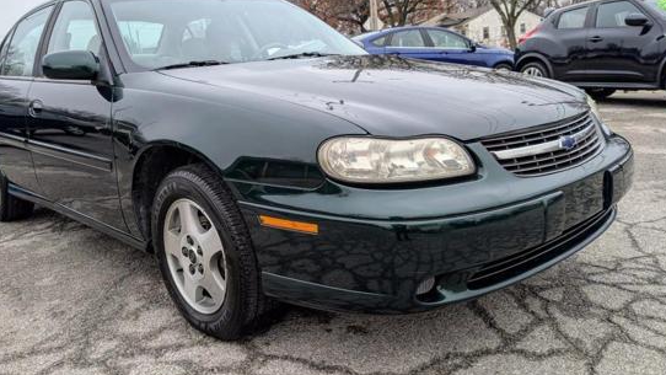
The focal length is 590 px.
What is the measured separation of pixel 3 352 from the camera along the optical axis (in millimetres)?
2365

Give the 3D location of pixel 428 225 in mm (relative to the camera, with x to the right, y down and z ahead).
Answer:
(285, 114, 1800)

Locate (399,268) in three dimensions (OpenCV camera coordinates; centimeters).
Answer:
(20, 25, 183)

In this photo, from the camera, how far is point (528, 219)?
1.97 m

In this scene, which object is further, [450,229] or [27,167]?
[27,167]

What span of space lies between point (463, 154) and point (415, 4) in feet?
118

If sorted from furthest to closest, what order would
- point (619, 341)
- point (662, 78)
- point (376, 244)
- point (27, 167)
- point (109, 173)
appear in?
point (662, 78) > point (27, 167) > point (109, 173) > point (619, 341) > point (376, 244)

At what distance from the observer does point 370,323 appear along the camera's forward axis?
2442 millimetres

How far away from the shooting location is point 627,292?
2.64m

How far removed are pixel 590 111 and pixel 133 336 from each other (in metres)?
2.21

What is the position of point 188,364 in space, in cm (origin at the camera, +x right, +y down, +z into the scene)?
(-54, 66, 220)

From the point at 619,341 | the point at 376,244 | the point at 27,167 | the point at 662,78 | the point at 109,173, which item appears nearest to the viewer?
the point at 376,244

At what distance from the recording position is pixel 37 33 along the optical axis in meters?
3.64

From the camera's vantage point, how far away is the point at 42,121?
3.17 m

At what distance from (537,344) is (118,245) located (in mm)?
2498

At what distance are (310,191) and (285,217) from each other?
12cm

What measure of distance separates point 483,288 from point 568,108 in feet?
2.94

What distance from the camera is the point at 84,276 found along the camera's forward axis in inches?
124

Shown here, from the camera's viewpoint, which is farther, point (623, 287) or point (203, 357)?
point (623, 287)

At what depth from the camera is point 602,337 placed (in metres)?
2.26

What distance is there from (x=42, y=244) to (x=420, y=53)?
8.65 meters

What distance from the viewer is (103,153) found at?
2663 mm

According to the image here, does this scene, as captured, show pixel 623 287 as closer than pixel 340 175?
No
